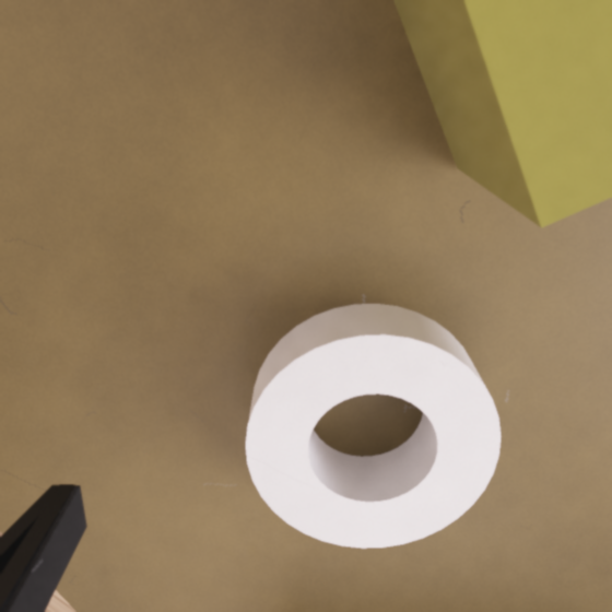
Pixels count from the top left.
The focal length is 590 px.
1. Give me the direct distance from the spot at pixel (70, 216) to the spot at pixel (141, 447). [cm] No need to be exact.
7 cm
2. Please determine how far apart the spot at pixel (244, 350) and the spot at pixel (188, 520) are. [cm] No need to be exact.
6 cm
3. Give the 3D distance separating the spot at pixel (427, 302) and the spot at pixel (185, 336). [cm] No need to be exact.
6 cm
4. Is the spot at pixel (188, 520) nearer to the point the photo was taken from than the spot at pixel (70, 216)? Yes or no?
no
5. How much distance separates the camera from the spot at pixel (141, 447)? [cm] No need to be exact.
17 cm
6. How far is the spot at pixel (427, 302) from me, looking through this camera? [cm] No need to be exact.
15 cm
